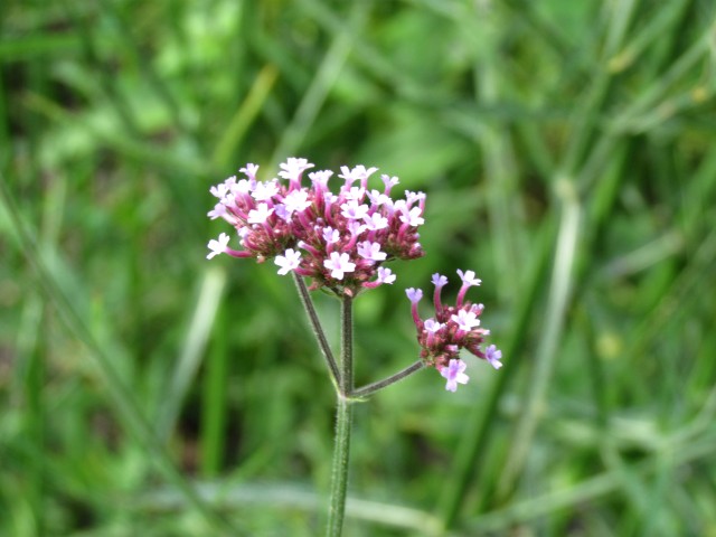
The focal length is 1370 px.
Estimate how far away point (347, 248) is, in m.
0.250
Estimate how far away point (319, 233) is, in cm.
25.5
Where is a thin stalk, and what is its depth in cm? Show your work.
Position in the image: (317, 328)
Edges: (294, 272), (338, 388)
Span in pixels = sqrt((338 - 294)**2 + (388 - 272)**2) = 124 px
Physical span ~ 2.3 cm
Depth = focal length * physical span / span in pixels = 1370 * 2.3 / 124 = 25.4 cm
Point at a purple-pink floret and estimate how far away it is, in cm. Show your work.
Position in the image: (320, 225)
Edges: (213, 209), (418, 243)
Span in pixels = sqrt((418 - 213)**2 + (243 - 209)**2) = 208 px
Physical span ~ 3.9 cm
Depth = focal length * physical span / span in pixels = 1370 * 3.9 / 208 = 25.7 cm
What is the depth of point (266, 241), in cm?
25.7
